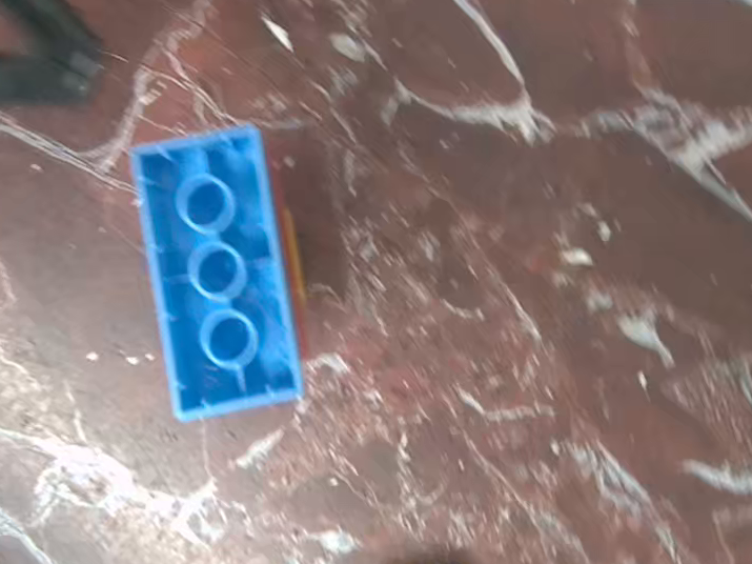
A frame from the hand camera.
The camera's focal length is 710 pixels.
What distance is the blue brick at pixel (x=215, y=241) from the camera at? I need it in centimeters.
17.9
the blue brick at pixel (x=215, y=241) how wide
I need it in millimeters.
35
